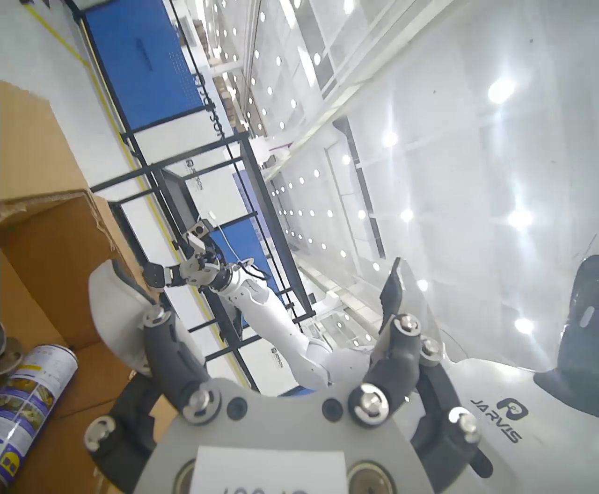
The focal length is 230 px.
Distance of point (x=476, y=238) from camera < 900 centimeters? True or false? True.
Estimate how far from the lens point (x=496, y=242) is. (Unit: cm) 398.4 centimeters.
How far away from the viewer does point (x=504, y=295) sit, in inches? 159.0 inches.
